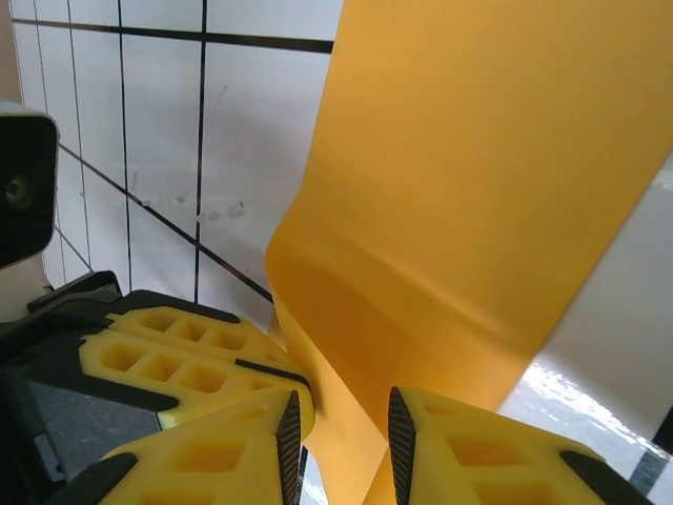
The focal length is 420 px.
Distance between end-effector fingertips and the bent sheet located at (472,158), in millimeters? My estimate: 69 mm.
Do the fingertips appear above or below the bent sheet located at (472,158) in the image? In the image, the fingertips are below the bent sheet located at (472,158).
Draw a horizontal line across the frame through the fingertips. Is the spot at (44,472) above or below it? In the frame, the spot at (44,472) is below the fingertips.
